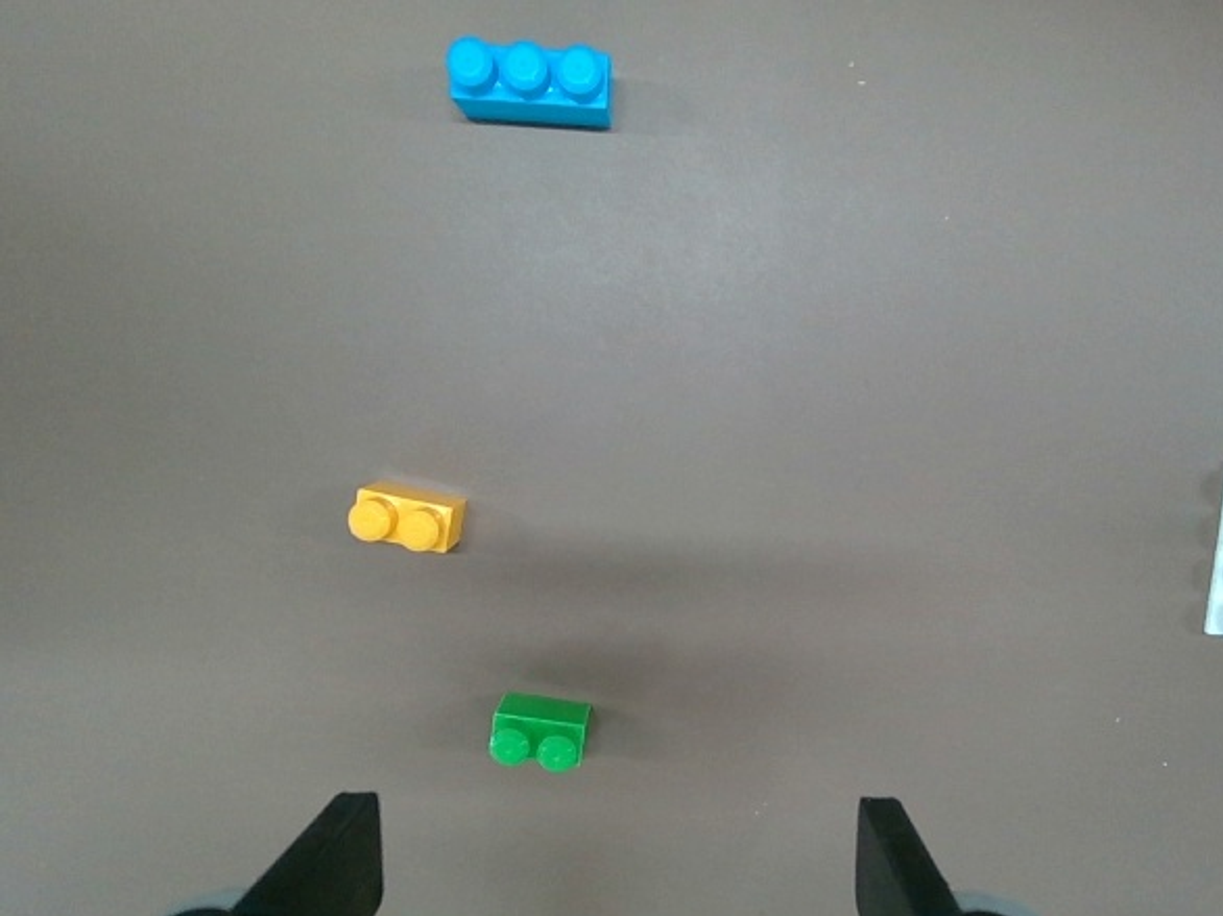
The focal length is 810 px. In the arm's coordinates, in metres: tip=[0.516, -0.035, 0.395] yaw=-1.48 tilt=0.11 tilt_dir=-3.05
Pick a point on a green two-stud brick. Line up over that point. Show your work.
Green two-stud brick: pixel (539, 729)
Going straight down, the gripper lands at: (659, 486)
Gap right in the picture ~ -0.083 m
Gap up in the picture ~ -0.155 m
Picture right, in the arm's axes = (cos(yaw), sin(yaw)) = (cos(-1.48), sin(-1.48)) = (0.091, -0.996)
Picture up, in the arm's axes = (-sin(yaw), cos(yaw)) = (0.996, 0.091)
Move = gap right * picture right + gap up * picture up = -0.083 * (0.091, -0.996) + (-0.155) * (0.996, 0.091) = (-0.162, 0.069) m
Goal = tip + move = (0.516, -0.035) + (-0.162, 0.069) = (0.354, 0.034) m
Distance to move = sqrt((-0.162)**2 + 0.069**2) = 0.176 m
Lined up before moving (within 0.02 m)? 0.176 >= 0.02, so no
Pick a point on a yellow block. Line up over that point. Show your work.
Yellow block: pixel (391, 512)
Going straight down, the gripper lands at: (659, 486)
Gap right in the picture ~ -0.170 m
Gap up in the picture ~ -0.005 m
Picture right, in the arm's axes = (cos(yaw), sin(yaw)) = (cos(-1.48), sin(-1.48)) = (0.091, -0.996)
Picture up, in the arm's axes = (-sin(yaw), cos(yaw)) = (0.996, 0.091)
Move = gap right * picture right + gap up * picture up = -0.170 * (0.091, -0.996) + (-0.005) * (0.996, 0.091) = (-0.020, 0.169) m
Goal = tip + move = (0.516, -0.035) + (-0.020, 0.169) = (0.496, 0.134) m
Distance to move = sqrt((-0.020)**2 + 0.169**2) = 0.170 m
Lined up before moving (within 0.02 m)? 0.170 >= 0.02, so no
